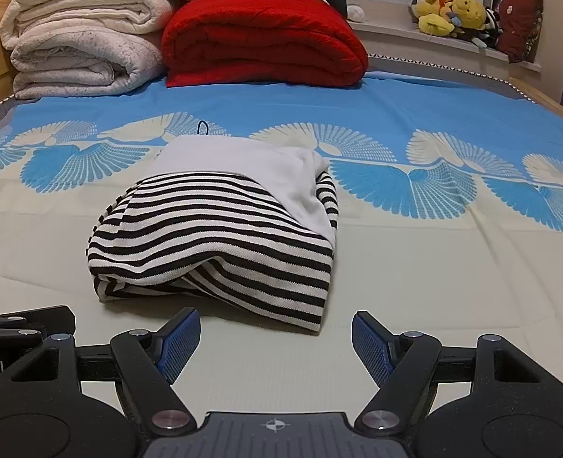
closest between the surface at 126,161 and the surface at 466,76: The surface at 126,161
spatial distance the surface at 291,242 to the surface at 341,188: 245 mm
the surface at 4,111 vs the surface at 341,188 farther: The surface at 4,111
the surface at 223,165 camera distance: 401 mm
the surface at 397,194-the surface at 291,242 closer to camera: The surface at 291,242
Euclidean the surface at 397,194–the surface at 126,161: 460 mm
